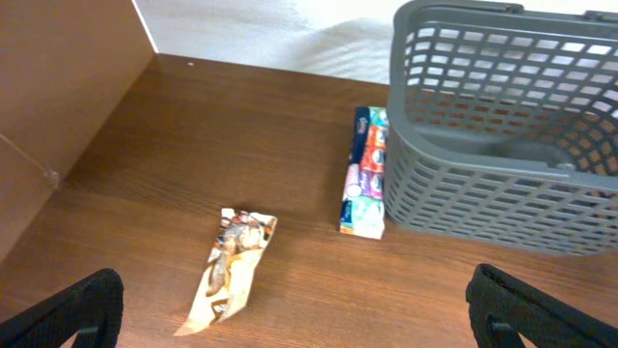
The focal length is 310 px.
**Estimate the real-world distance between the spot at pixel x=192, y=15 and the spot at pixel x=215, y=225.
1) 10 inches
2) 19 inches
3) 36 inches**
2

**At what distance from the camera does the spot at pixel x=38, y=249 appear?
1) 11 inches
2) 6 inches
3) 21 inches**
3

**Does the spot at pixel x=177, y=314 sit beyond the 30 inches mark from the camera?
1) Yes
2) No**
2

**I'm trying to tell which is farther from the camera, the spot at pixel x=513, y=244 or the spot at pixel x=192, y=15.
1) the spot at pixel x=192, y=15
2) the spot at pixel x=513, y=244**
1

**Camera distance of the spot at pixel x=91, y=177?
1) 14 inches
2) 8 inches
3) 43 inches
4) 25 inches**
4

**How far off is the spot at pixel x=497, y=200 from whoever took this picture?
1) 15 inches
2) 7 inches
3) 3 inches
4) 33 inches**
1

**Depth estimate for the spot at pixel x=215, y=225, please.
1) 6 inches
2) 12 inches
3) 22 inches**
3

